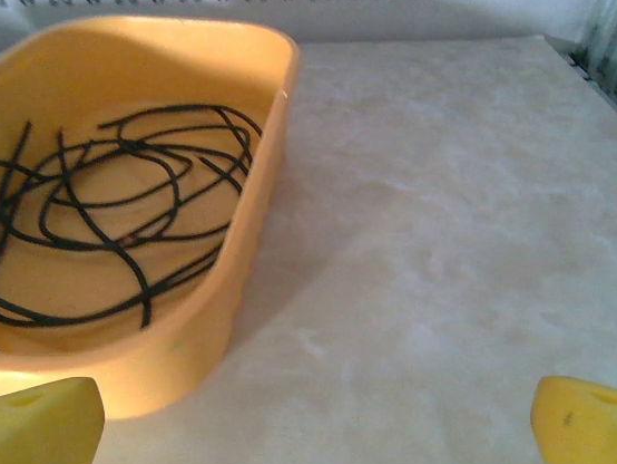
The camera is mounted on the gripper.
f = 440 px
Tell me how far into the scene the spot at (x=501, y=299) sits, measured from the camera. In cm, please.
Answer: Roughly 20.8 cm
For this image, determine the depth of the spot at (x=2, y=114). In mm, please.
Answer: Roughly 242 mm
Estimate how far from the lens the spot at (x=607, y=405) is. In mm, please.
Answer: Roughly 74 mm
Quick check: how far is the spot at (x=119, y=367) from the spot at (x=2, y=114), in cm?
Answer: Roughly 19.3 cm
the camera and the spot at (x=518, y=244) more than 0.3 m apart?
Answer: No
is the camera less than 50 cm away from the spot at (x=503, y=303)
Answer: Yes
